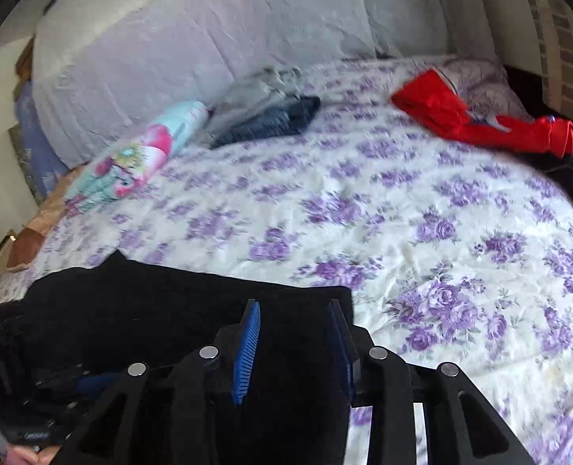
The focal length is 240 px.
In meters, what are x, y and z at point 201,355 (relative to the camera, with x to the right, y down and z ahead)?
(-0.029, 0.042, 0.072)

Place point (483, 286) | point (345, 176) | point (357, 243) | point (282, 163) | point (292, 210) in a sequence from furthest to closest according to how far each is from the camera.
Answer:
1. point (282, 163)
2. point (345, 176)
3. point (292, 210)
4. point (357, 243)
5. point (483, 286)

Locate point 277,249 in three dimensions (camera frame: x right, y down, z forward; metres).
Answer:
(-0.009, 0.016, 0.229)

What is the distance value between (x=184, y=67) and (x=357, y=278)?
0.86 metres

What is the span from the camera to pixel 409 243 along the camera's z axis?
19.6 cm

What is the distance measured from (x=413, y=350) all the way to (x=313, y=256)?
0.381 ft

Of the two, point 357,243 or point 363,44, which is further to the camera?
point 363,44

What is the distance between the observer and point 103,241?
1.132 ft

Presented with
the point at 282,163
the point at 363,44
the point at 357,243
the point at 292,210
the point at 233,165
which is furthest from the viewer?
the point at 363,44

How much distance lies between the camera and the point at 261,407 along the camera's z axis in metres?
0.11

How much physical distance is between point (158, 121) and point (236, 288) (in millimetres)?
637

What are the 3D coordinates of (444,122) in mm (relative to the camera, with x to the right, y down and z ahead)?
(293, -212, 354)

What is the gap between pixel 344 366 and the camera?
0.238 ft

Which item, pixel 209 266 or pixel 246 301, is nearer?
pixel 246 301

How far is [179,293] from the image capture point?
201 millimetres

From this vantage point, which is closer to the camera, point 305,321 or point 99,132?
point 305,321

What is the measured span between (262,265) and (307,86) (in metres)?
0.55

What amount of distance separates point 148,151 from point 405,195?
551 mm

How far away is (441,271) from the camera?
0.534 feet

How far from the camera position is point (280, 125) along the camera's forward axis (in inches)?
19.52

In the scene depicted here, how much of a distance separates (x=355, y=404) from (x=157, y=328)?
0.18 metres

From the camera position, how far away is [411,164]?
0.973 ft

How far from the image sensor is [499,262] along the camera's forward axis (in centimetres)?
14.7
